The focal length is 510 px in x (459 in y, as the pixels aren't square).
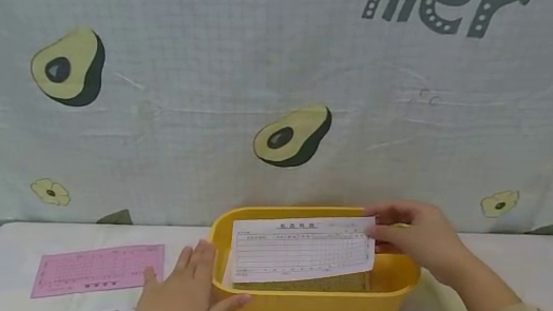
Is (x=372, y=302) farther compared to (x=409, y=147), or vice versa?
(x=409, y=147)

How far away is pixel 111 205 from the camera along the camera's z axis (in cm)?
69.4

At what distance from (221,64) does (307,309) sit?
31.6 centimetres

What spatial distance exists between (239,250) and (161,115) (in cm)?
20.0

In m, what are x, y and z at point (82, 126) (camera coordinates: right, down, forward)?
(-0.238, -0.039, 0.614)

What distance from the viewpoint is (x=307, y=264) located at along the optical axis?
563 mm

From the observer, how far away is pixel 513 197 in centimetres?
68.1

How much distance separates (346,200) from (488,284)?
0.249 m

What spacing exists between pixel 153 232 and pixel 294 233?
23.5 centimetres

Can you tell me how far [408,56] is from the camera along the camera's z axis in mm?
567

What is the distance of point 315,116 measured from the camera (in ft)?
1.998

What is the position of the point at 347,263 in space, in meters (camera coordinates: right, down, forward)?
(0.078, 0.133, 0.555)

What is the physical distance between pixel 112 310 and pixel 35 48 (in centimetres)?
34.1

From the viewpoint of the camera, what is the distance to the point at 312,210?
602mm

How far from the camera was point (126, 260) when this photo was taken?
645 millimetres

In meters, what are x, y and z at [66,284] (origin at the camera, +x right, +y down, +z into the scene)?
(-0.265, 0.180, 0.602)

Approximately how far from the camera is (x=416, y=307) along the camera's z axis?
0.580 meters

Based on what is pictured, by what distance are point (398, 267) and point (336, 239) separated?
12.2cm

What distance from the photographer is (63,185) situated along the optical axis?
0.678 metres

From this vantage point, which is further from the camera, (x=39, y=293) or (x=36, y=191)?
(x=36, y=191)
